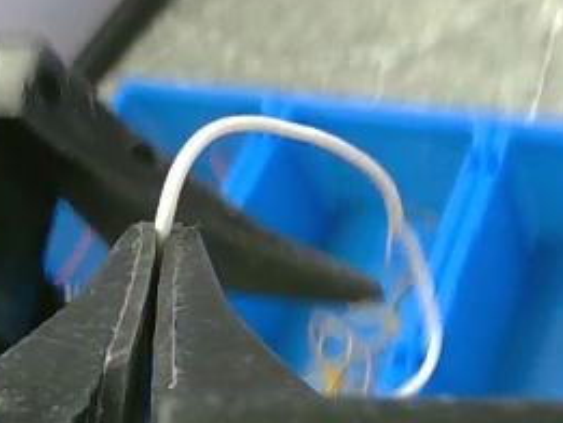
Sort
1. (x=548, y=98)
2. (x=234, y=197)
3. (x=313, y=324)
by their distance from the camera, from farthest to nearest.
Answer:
(x=548, y=98)
(x=313, y=324)
(x=234, y=197)

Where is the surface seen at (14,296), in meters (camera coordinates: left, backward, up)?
(0.065, -0.202, -0.021)

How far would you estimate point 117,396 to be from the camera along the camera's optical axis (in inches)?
3.12

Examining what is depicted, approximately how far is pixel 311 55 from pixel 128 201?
0.61 meters

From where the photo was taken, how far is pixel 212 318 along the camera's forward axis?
102 millimetres

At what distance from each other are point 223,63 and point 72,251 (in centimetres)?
27.6

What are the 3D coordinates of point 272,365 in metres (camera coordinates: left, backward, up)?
(0.001, -0.089, -0.016)

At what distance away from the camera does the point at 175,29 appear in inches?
35.37

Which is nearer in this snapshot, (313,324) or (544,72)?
(313,324)

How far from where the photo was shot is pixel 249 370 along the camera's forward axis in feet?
0.28

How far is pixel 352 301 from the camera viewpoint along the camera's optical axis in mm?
247

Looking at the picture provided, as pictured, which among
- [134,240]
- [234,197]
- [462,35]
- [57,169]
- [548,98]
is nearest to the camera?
[134,240]

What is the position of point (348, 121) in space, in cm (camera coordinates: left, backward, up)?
(-4.5, -59.0, 6.2)

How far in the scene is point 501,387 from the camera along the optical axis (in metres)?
0.55

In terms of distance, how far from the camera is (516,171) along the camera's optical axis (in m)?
0.54

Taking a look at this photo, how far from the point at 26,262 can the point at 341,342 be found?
0.42m

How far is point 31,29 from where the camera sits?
0.88 metres

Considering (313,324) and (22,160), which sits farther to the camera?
(313,324)

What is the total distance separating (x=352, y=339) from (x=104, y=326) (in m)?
0.51

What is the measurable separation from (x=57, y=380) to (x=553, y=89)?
2.143ft

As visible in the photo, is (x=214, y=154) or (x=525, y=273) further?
(x=214, y=154)

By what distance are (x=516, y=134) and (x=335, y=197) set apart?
173 millimetres

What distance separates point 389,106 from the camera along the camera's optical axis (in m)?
0.57
